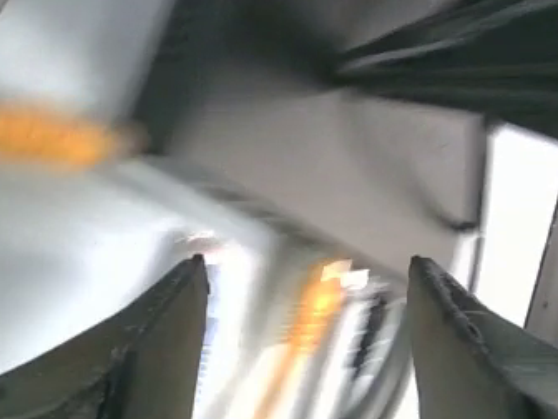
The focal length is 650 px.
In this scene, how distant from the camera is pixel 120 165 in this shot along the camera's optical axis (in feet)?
0.55

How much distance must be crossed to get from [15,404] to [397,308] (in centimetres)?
21.4

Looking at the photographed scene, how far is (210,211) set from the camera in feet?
0.63

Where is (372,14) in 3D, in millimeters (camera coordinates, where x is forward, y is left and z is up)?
(201, -30, 61)

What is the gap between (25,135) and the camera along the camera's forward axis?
13.8 cm

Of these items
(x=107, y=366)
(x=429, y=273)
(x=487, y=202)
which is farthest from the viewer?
(x=487, y=202)

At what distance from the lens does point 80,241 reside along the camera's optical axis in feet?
0.53

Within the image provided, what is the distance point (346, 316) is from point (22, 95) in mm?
143

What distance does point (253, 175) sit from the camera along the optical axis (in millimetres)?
170

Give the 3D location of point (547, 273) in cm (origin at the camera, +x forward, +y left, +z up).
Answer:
(48.7, -20.6, -4.9)

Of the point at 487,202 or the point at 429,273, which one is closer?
the point at 429,273

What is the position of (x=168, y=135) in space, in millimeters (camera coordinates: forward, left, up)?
(148, 25, 17)

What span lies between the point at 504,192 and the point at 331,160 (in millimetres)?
226

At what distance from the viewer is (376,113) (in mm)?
210

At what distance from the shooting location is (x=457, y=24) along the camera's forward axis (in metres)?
0.15

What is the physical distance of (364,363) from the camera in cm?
26.6

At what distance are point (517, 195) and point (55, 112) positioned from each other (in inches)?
12.97

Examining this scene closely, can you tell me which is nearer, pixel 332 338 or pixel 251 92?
pixel 251 92

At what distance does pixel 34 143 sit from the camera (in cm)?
14.0

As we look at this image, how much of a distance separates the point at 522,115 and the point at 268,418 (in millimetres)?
137

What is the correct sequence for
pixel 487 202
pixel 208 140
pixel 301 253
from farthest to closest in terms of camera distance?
pixel 487 202
pixel 301 253
pixel 208 140

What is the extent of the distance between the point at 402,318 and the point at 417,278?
0.472 feet

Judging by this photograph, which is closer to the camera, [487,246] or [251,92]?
[251,92]
